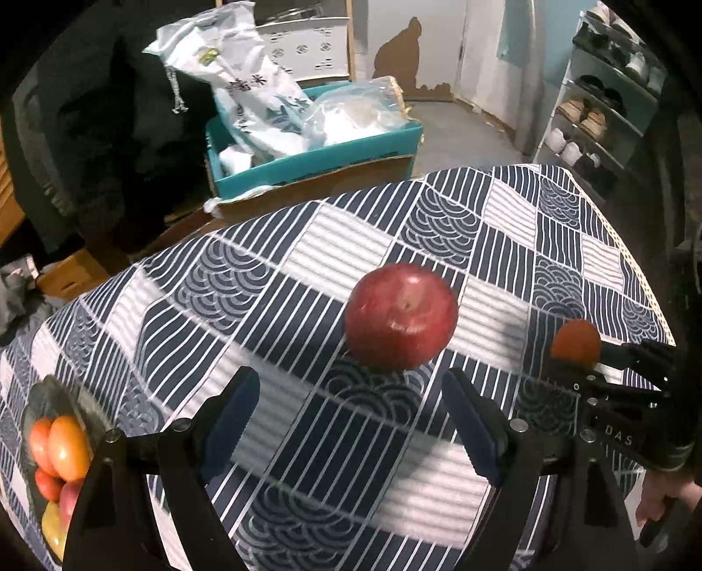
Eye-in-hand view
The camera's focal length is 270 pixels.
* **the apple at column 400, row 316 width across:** 7.2 cm
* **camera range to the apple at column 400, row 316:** 14.9 cm
